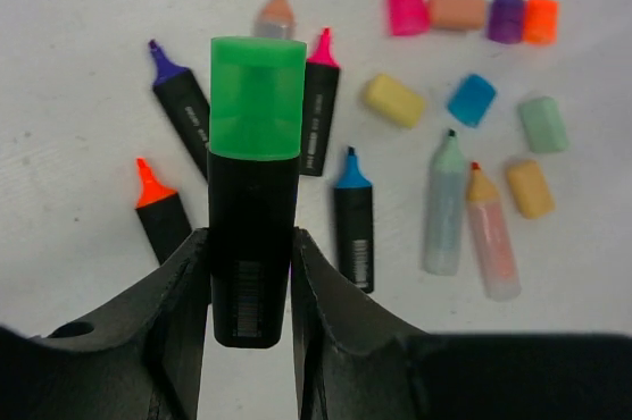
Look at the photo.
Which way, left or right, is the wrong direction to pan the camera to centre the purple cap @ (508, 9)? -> left
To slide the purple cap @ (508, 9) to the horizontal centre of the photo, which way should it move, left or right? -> left
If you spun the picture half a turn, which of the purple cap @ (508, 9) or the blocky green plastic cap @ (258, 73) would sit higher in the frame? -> the blocky green plastic cap
